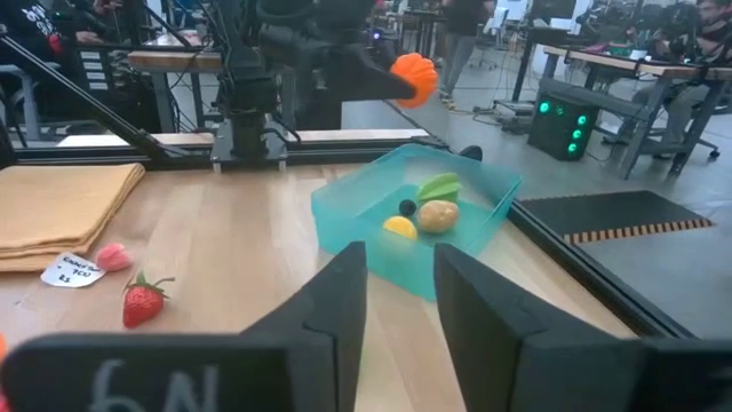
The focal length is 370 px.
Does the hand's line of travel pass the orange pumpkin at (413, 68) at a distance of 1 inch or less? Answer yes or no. no
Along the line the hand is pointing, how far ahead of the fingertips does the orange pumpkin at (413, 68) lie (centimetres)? 34.0 centimetres
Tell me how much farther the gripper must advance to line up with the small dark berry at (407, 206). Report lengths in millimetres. 386 millimetres
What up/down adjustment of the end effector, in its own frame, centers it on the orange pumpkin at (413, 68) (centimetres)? up: 5.0 centimetres
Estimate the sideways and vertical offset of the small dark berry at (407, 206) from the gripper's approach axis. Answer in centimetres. right: 4.8 centimetres, then down: 13.2 centimetres
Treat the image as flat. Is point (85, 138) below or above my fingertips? above
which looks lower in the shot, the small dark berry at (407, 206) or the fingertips the fingertips
